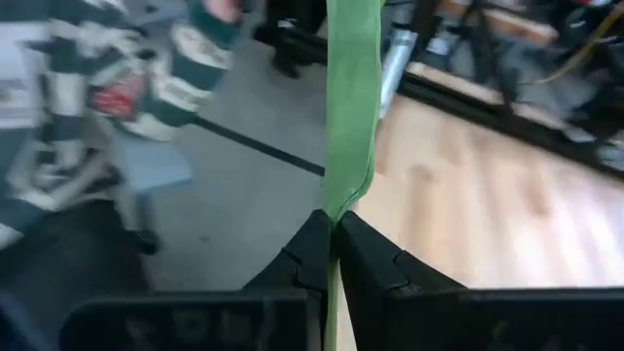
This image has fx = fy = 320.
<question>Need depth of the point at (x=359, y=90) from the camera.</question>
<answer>0.106 m.</answer>
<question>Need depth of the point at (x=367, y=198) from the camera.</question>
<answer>0.376 m.</answer>
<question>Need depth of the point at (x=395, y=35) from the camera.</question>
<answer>0.525 m.</answer>
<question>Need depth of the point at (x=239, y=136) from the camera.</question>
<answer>1.639 m.</answer>
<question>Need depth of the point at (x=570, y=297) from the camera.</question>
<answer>0.036 m.</answer>
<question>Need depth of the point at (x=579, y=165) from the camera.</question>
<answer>0.556 m.</answer>
